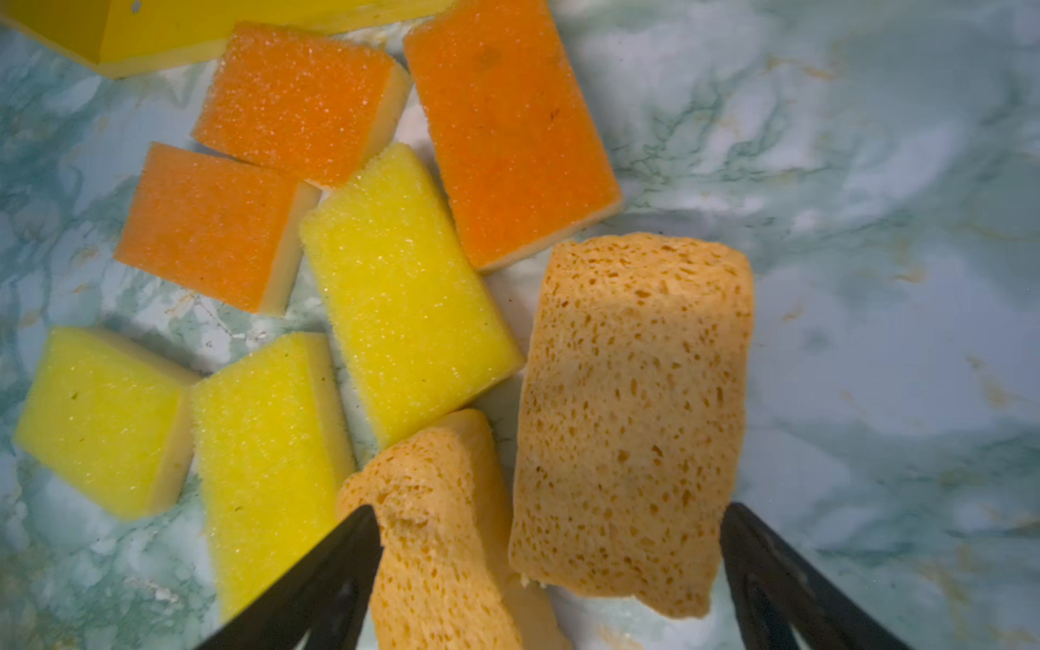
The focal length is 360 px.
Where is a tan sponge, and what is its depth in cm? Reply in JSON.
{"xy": [630, 441], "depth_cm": 11.4}
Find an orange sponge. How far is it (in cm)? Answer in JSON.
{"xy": [305, 102], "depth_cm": 19.1}
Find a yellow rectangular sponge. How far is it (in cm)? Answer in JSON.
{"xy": [106, 421], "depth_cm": 20.0}
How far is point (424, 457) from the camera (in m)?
0.129
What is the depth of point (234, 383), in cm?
18.0
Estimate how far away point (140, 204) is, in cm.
21.4
